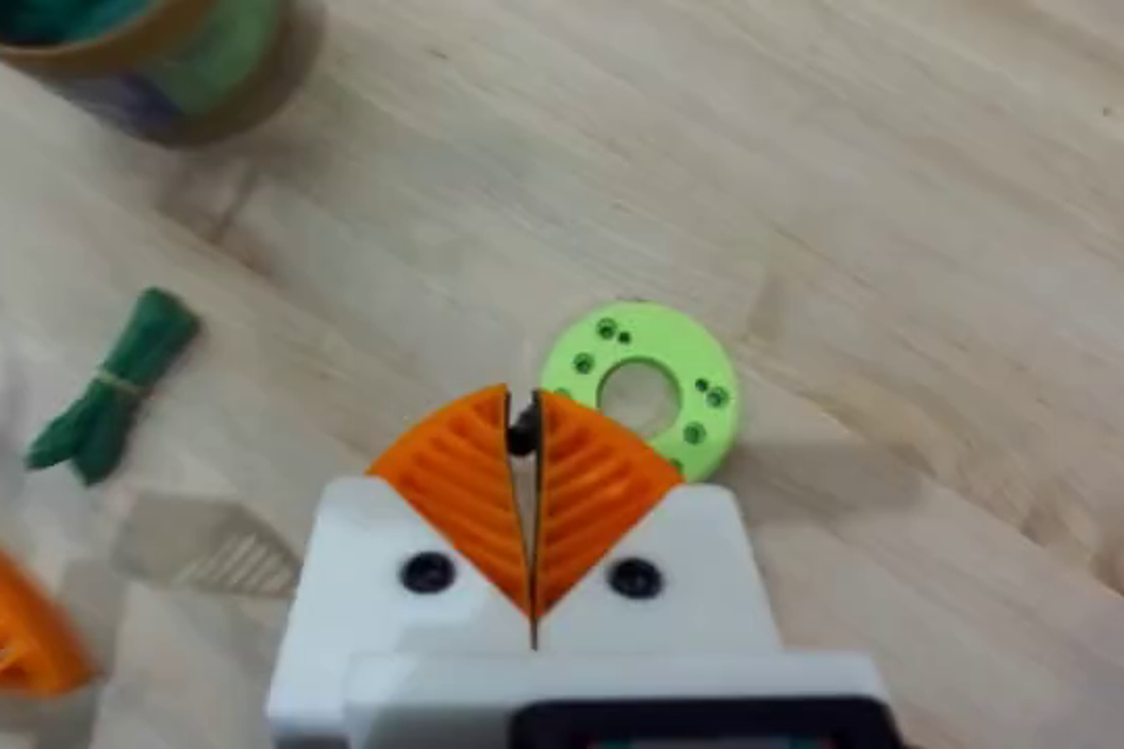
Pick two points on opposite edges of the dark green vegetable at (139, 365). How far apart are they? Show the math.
Actual span ≈ 9.0 cm
Edge pixels: (69, 461), (184, 306)
Apparent span = √((184 - 69)² + (461 - 306)²) = 193 px
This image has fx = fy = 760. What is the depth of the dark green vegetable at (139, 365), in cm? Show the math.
Depth = focal length × actual span / apparent span = 760 × 9.0 / 193 = 35.4 cm
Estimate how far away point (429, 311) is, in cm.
37.5
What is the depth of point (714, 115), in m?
0.376
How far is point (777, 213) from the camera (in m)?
0.368
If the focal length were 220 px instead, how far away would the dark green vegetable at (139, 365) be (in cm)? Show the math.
Depth = focal length × actual span / apparent span = 220 × 9.0 / 193 = 10.3 cm
